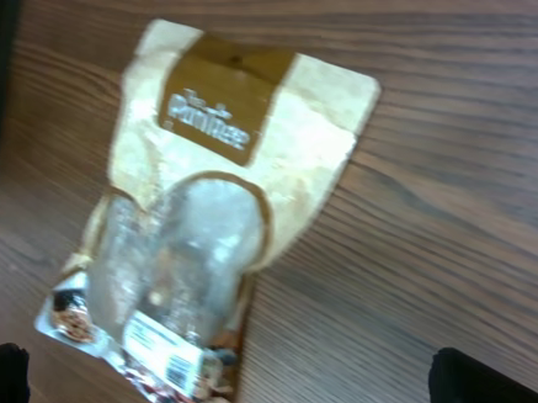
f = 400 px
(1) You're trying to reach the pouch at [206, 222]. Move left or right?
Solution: left
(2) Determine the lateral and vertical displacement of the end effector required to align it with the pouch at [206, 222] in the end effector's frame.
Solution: 19 mm left, then 23 mm down
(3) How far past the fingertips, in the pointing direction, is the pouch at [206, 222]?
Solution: roughly 132 mm
